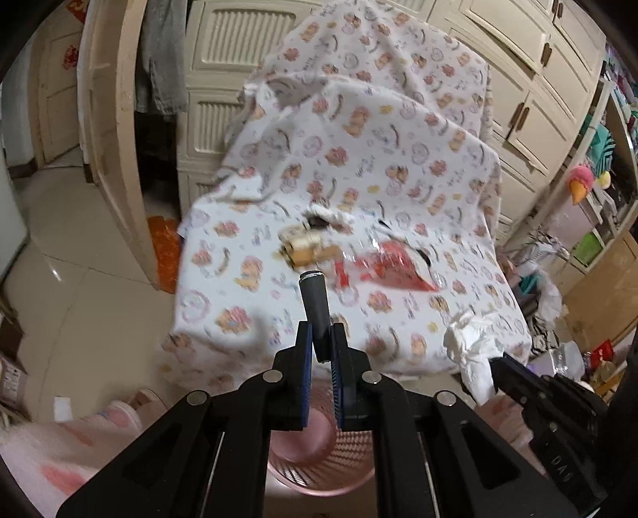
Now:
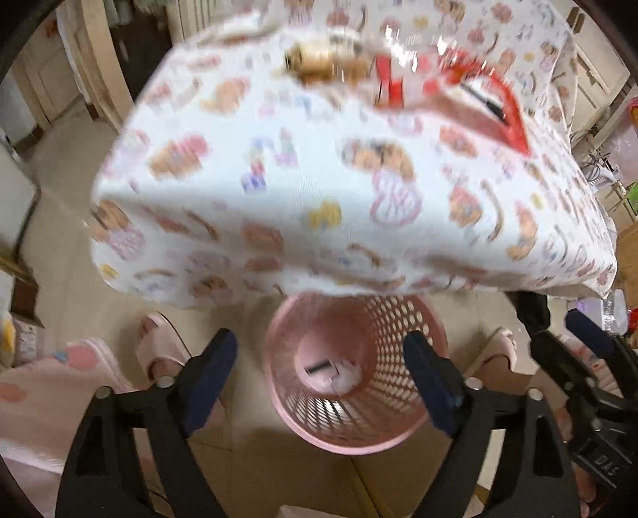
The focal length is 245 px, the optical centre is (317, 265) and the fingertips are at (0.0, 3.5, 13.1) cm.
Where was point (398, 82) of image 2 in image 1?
[346, 275]
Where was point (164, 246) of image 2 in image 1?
[206, 357]
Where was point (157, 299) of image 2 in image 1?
[187, 386]
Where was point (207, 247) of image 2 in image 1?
[233, 360]
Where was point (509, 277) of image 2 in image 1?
[418, 372]
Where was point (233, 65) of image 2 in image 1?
[246, 237]
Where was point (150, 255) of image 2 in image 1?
[195, 361]
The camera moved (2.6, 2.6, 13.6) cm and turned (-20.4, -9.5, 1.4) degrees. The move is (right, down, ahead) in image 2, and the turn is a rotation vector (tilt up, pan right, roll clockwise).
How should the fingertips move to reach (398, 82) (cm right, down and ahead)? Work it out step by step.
Match in image 1: (346, 275)
Lens distortion: too large to triangulate
Depth by eye ~ 11.0 cm
Right of the camera ~ 4.8 cm
Down from the camera ~ -10.9 cm
Offset = (right, down, depth) - fingertips = (4.8, -10.9, 11.0) - (0.0, 3.5, 13.1) = (4.8, -14.4, -2.1) cm
Between the fingers? no
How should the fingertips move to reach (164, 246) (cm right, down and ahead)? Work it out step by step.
Match in image 1: (206, 357)
Lens distortion: noticeable, but triangulation still works here
Without the rotation = (206, 357) rotated by (20.4, 9.5, -1.4) degrees = (258, 265)
Parallax in x = 258 - 164 = 94 px
Pixels from centre = 258 - 317 = -59 px
Depth = (focal length * move right - pixels from centre * move ahead) / parallax = (245 * 2.6 - (-59) * 13.6) / 94 = (637 - (-802.4)) / 94 = 1439.4 / 94 = 15.3 cm
Right of the camera ~ -11.1 cm
Down from the camera ~ -1.4 cm
Offset = (right, down, depth) - fingertips = (-11.1, -1.4, 15.3) - (0.0, 3.5, 13.1) = (-11.1, -4.9, 2.2) cm
Between the fingers? no
